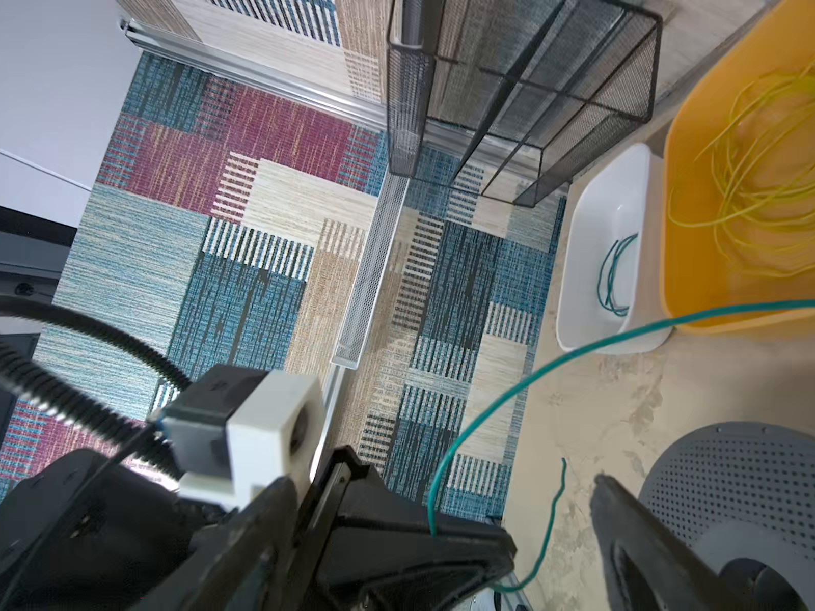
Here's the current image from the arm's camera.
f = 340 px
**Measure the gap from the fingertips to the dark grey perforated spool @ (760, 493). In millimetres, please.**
223 millimetres.

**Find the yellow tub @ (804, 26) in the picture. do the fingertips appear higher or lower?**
Lower.

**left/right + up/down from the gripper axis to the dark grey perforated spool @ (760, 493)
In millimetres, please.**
Right: 188 millimetres, then down: 98 millimetres.

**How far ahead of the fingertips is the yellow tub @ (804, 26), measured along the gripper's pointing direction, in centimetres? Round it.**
27 centimetres.

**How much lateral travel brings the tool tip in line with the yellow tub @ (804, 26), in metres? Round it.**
Right: 0.29 metres.

